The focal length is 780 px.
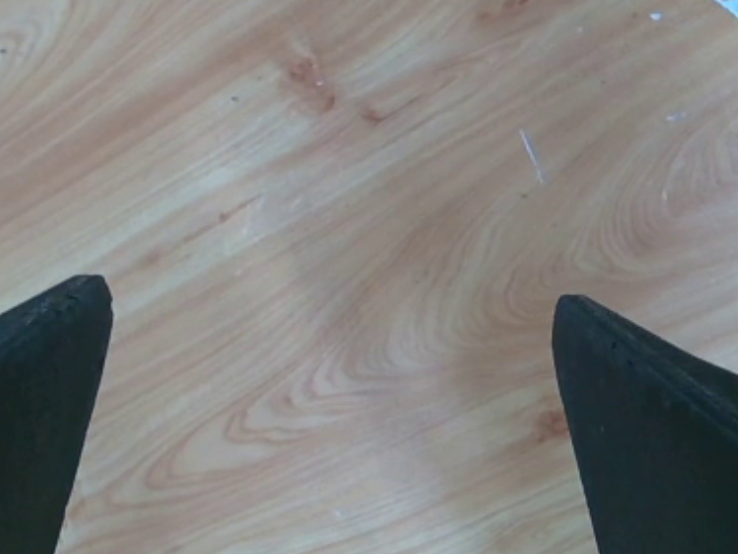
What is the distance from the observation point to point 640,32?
0.974 feet

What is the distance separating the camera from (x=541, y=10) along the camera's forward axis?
30.3 cm

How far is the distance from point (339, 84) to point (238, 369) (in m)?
0.127

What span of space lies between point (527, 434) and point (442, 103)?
13.5 centimetres

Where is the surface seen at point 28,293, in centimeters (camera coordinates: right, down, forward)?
(-15.5, 0.8, 34.6)

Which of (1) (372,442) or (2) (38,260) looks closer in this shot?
(1) (372,442)

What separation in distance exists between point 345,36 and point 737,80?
153 mm

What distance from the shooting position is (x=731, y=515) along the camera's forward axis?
86 mm

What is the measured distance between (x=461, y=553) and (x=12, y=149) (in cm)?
26.3

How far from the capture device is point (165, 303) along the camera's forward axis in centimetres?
33.4

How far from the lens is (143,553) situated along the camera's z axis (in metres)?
0.340

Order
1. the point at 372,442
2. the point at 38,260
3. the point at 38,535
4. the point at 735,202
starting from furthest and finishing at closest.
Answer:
the point at 38,260
the point at 372,442
the point at 735,202
the point at 38,535

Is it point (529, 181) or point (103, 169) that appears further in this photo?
point (103, 169)

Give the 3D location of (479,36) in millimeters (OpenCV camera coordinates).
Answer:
(45, -97, 308)

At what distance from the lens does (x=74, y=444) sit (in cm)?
13.2

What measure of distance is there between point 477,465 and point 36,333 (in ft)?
0.753

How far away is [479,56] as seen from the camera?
0.308 meters

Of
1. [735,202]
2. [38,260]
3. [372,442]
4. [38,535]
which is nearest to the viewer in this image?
[38,535]

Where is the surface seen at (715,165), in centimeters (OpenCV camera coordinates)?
(13.0, -4.3, 29.4)

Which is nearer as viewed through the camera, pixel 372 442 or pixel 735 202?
pixel 735 202

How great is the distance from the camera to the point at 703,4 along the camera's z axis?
0.293 meters

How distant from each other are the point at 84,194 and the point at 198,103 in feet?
0.220

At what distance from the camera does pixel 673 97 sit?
29.6 cm
